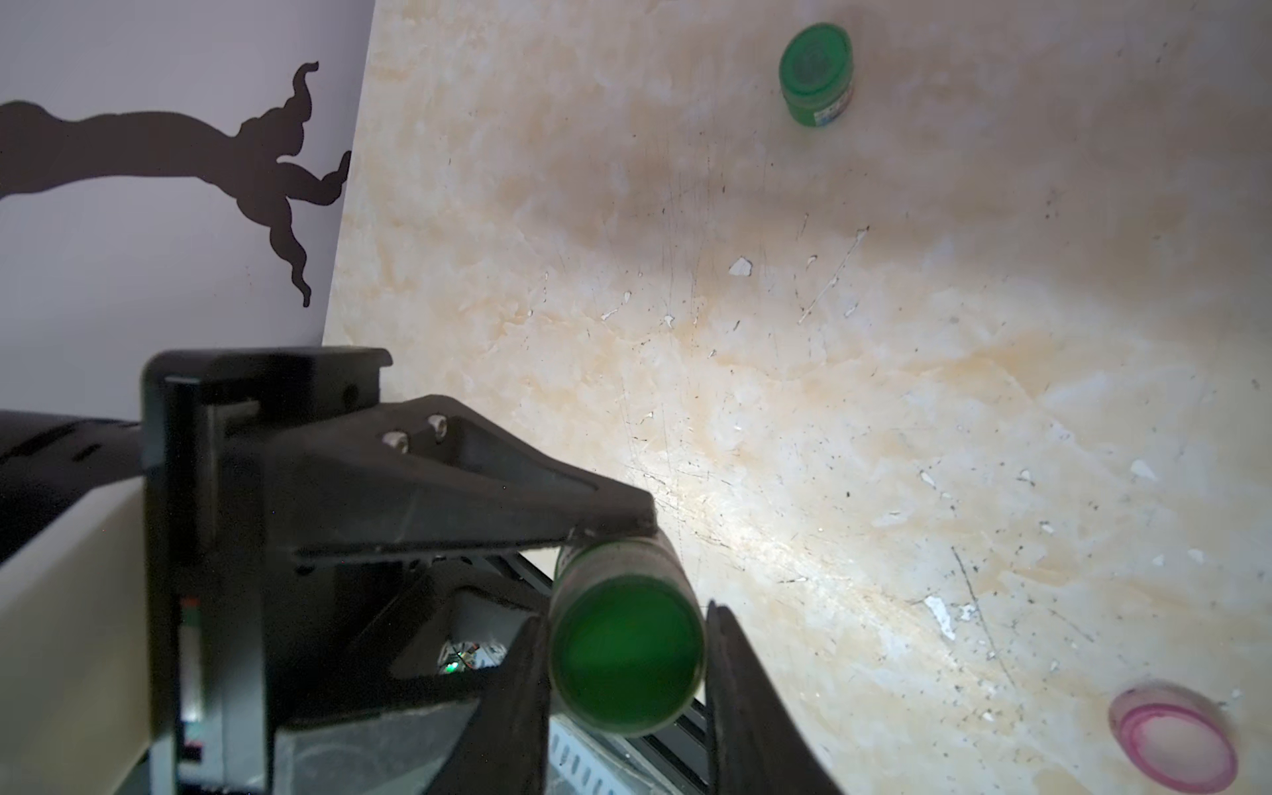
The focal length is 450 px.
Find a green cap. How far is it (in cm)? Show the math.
Pixel: (629, 650)
Opposite edges: (611, 731), (643, 575)
Size in pixels = √((643 - 611)² + (731 - 575)²) = 159 px
Actual size ≈ 3.1 cm
Depth = focal length × actual size / size in pixels = 450 × 3.1 / 159 = 8.8 cm
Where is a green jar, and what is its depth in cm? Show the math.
Pixel: (815, 73)
Opposite edges: (779, 74), (852, 74)
Size in pixels = 852 - 779 = 73 px
Actual size ≈ 3.4 cm
Depth = focal length × actual size / size in pixels = 450 × 3.4 / 73 = 21.0 cm
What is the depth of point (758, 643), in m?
0.280
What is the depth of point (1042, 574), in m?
0.211
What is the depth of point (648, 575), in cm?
8.9
